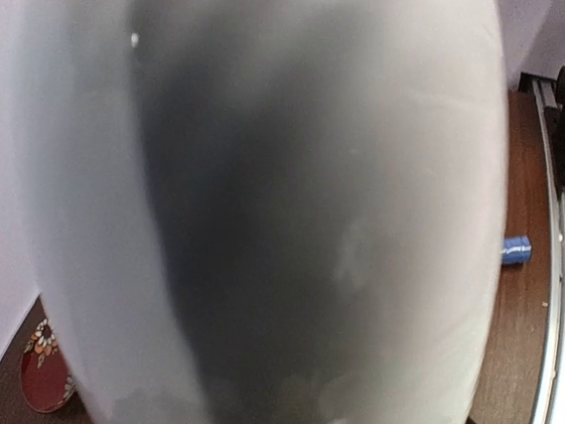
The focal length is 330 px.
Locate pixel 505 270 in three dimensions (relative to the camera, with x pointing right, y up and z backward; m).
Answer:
(0.238, -0.062, -0.297)

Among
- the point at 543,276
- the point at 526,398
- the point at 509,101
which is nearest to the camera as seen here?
the point at 526,398

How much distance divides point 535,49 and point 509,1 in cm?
10.8

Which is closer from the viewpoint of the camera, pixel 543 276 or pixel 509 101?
pixel 543 276

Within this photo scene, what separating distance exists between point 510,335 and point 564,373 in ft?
0.23

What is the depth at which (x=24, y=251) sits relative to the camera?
0.47m

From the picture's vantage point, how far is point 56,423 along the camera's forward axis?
31.3 centimetres

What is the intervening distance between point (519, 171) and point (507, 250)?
159 mm

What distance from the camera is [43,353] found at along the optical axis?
382 millimetres

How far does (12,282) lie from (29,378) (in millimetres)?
190

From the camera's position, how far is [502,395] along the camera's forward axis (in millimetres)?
222

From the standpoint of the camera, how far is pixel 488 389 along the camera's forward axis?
0.758 feet

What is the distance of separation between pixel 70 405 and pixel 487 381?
1.590 feet

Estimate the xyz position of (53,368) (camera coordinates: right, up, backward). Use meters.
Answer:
(-0.327, -0.219, -0.361)

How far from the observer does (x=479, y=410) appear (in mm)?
222

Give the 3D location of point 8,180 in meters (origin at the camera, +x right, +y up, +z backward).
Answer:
(-0.464, 0.055, -0.433)

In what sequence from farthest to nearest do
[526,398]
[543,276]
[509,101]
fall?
[509,101], [543,276], [526,398]

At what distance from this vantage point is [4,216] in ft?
1.43

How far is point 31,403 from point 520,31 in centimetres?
99.2

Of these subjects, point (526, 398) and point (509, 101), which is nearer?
point (526, 398)

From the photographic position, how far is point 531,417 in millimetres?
198

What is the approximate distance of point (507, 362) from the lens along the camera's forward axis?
0.785 ft
